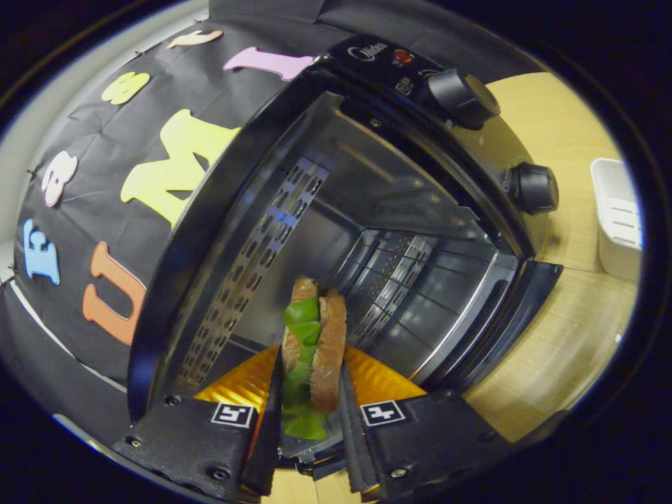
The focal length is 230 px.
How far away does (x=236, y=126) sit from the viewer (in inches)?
18.00

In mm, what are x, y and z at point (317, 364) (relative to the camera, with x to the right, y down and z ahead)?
(-7, 64, 100)

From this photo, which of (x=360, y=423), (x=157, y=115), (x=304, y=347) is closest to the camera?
(x=360, y=423)

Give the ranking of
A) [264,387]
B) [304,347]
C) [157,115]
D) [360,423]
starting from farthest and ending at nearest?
[157,115] → [304,347] → [264,387] → [360,423]

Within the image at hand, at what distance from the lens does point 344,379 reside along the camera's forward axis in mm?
93

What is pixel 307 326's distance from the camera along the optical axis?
10.6 centimetres

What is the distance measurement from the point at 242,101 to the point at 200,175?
268mm

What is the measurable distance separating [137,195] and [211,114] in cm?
32.7

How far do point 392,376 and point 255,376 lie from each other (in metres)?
0.07

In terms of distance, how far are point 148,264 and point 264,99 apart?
0.60 metres

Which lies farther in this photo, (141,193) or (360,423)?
(141,193)

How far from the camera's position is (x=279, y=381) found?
9.0cm

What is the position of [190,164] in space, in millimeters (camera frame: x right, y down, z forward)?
(-360, -261, 447)

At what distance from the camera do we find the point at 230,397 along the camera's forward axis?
66 mm

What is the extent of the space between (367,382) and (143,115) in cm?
82.8

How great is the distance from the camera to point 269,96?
45.4 centimetres

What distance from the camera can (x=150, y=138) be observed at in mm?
390

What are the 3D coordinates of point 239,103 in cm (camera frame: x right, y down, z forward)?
(-23.8, -46.3, 44.0)

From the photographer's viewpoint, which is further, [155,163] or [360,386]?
[155,163]

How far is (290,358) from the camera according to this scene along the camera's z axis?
4.15 inches

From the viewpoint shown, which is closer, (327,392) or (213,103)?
(327,392)

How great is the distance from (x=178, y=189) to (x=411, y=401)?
2.053 feet

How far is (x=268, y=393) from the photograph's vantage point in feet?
0.25
